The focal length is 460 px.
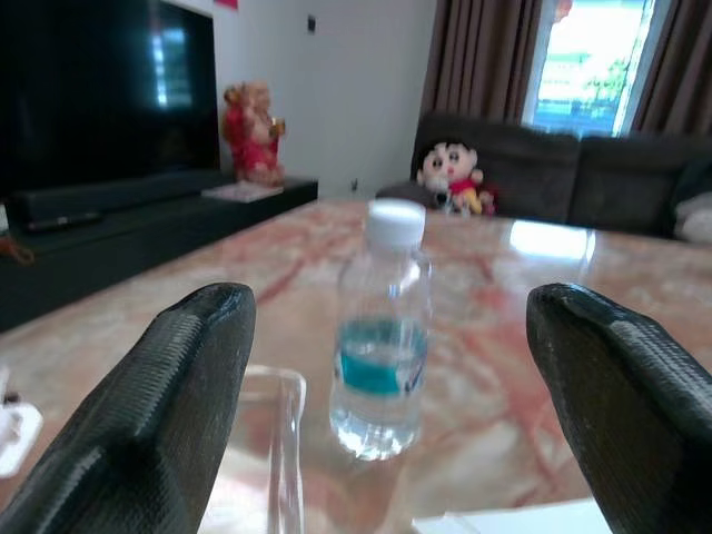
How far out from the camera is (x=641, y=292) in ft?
1.852

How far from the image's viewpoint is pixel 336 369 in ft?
0.786

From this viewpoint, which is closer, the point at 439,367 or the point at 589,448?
the point at 589,448

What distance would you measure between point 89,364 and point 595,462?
0.344 m

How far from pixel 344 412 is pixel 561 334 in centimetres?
16.5

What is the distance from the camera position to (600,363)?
73 millimetres

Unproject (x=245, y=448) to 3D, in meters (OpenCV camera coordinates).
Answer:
(-0.063, 0.099, 0.250)

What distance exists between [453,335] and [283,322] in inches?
6.02

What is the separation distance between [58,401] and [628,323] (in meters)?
0.319

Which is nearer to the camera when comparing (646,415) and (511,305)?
(646,415)

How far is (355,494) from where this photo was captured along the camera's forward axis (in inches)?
8.95

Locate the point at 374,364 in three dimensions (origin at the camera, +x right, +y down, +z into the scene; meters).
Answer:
(0.007, 0.047, 0.224)

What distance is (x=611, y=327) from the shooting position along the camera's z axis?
0.240ft

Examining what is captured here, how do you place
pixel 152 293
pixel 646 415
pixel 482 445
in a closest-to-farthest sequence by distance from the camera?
1. pixel 646 415
2. pixel 482 445
3. pixel 152 293

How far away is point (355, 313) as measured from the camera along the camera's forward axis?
0.227m

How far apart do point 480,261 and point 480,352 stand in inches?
10.86

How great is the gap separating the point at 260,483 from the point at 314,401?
0.073m

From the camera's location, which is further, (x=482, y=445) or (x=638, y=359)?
(x=482, y=445)

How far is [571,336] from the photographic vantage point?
0.082 m

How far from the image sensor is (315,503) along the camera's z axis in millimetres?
220

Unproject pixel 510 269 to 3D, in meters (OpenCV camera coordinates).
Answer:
(0.202, 0.001, 0.609)

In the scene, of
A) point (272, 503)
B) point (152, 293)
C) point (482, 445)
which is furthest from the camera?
point (152, 293)

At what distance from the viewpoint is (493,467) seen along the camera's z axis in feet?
0.823
